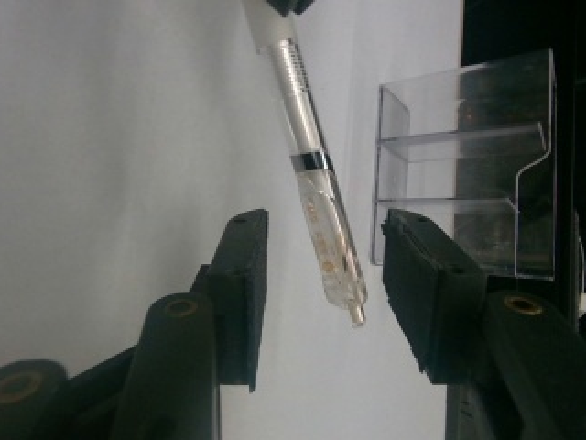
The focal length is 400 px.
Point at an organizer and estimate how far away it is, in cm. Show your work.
Position in the image: (464, 173)
Edges: (378, 164), (553, 164)
Apparent span = 553 - 378 = 175 px
Actual span: about 10.1 cm
Distance = focal length * actual span / apparent span = 400 * 10.1 / 175 = 23.1 cm
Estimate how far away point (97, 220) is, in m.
0.12
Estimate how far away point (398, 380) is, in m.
0.30
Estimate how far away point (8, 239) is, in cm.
9.7
